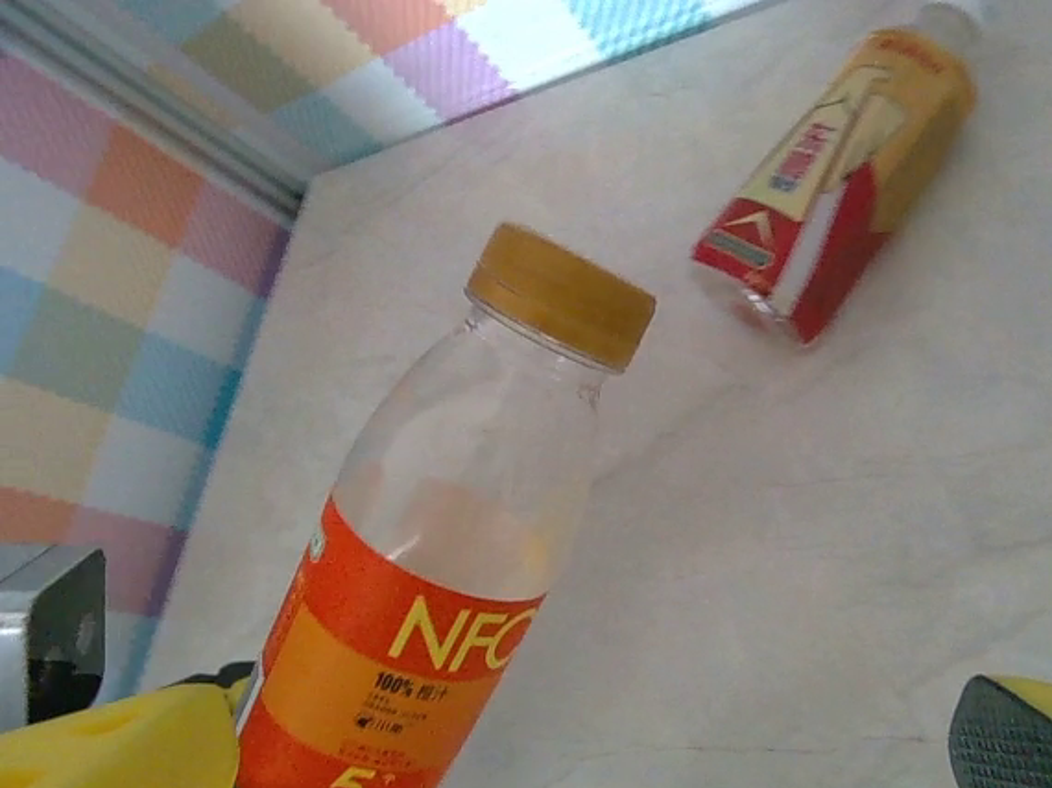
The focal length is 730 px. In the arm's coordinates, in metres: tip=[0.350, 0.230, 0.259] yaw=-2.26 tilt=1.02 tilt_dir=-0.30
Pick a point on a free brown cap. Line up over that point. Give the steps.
Free brown cap: pixel (560, 292)
Where the gripper would land: (934, 765)
Error right in the picture ~ -0.015 m
Error up in the picture ~ 0.085 m
Picture right, in the arm's axes = (cos(yaw), sin(yaw)) = (cos(-2.26), sin(-2.26)) = (-0.636, -0.772)
Picture up, in the arm's axes = (-sin(yaw), cos(yaw)) = (0.772, -0.636)
Move = error right * picture right + error up * picture up = -0.015 * (-0.636, -0.772) + 0.085 * (0.772, -0.636) = (0.075, -0.042) m
New position = tip + move = (0.350, 0.230) + (0.075, -0.042) = (0.425, 0.188) m
Length of the move = sqrt(0.075**2 + (-0.042)**2) = 0.086 m
Lined up to begin with (within 0.02 m)? 0.086 >= 0.02, so no
